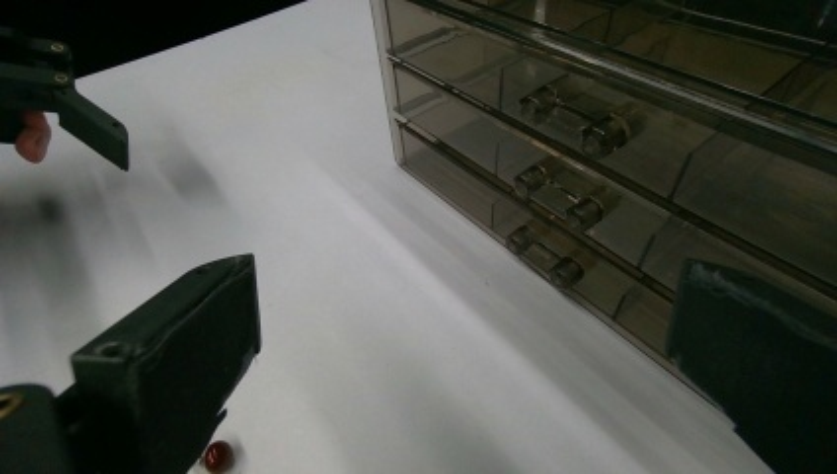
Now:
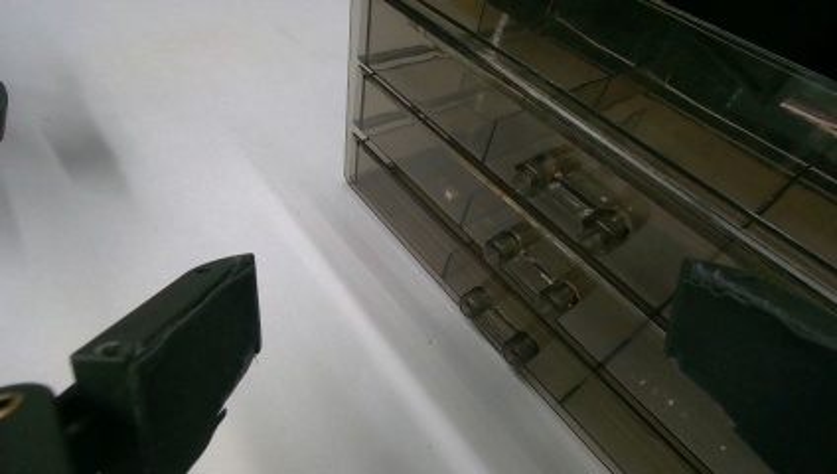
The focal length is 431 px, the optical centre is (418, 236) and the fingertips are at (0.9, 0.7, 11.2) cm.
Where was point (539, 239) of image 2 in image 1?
[563, 169]
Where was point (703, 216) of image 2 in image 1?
[699, 105]
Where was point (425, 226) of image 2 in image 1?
[469, 185]
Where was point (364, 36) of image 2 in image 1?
[386, 30]
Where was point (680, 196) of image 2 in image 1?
[672, 93]
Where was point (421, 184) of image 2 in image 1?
[463, 151]
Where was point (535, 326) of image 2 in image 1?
[579, 251]
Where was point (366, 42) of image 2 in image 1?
[389, 35]
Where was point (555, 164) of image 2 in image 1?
[556, 92]
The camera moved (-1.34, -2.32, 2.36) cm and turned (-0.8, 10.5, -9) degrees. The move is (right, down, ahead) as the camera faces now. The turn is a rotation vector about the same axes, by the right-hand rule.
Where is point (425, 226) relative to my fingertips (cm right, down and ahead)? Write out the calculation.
In image 1: (469, 185)
Lens distortion: small
Corrected for the turn = (469, 185) rotated by (0.8, -10.5, 9) degrees = (398, 182)
Disparity in y = 182 - 226 = -44 px
Pixels from centre = 182 - 236 = -54 px
Depth = (focal length * move down - pixels from centre * move ahead) / disparity = (431 * (-2.32) - (-54) * 2.36) / (-44) = (-999.92 - (-127.44)) / (-44) = -872.48 / (-44) = 19.8 cm
Right of the camera = (x - centre x) * depth / focal length = (425 - 418) * 19.8 / 431 = 0.3 cm
Down from the camera = (y - centre y) * depth / focal length = (226 - 236) * 19.8 / 431 = -0.5 cm
From the fingertips = (right, down, depth) - fingertips = (0.3, -0.5, 19.8) - (0.9, 0.7, 11.2) = (-0.6, -1.2, 8.6) cm
Would closing now pinch that exact spot? no
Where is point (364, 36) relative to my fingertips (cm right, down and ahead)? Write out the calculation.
In image 1: (386, 30)
Lens distortion: small
Corrected for the turn = (386, 30) rotated by (0.8, -10.5, 9) degrees = (339, 9)
Disparity in y = 9 - 36 = -27 px
Pixels from centre = 9 - 236 = -227 px
Depth = (focal length * move down - pixels from centre * move ahead) / disparity = (431 * (-2.32) - (-227) * 2.36) / (-27) = (-999.92 - (-535.72)) / (-27) = -464.2 / (-27) = 17.2 cm
Right of the camera = (x - centre x) * depth / focal length = (364 - 418) * 17.2 / 431 = -2.2 cm
Down from the camera = (y - centre y) * depth / focal length = (36 - 236) * 17.2 / 431 = -8.0 cm
From the fingertips = (right, down, depth) - fingertips = (-2.2, -8.0, 17.2) - (0.9, 0.7, 11.2) = (-3.1, -8.7, 6.0) cm
Would closing now pinch that exact spot? no
